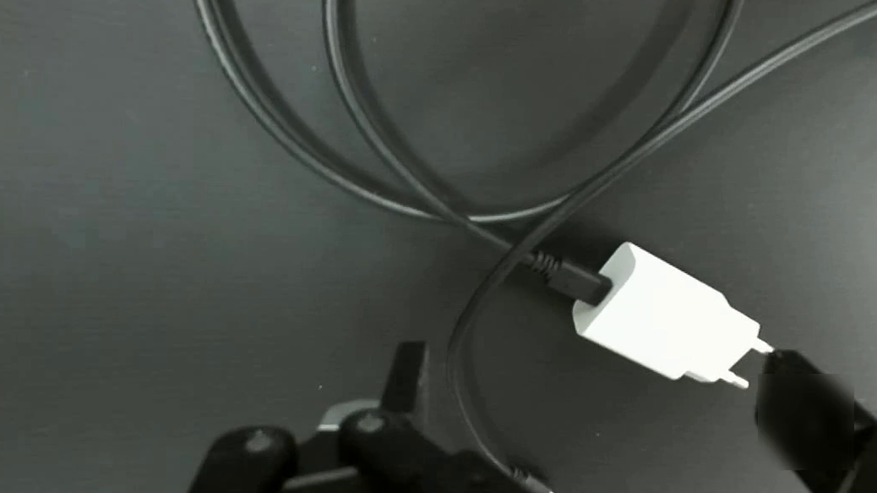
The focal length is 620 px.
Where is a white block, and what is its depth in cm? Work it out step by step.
Location: (667, 316)
Edges: (649, 368), (698, 280)
Apparent size = sqrt((698 - 649)**2 + (368 - 280)**2) = 101 px
True size ~ 4.1 cm
Distance from the camera = focal length * true size / apparent size = 620 * 4.1 / 101 = 25.2 cm
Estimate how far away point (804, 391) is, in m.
0.14
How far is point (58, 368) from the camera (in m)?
0.26
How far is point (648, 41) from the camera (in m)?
0.21
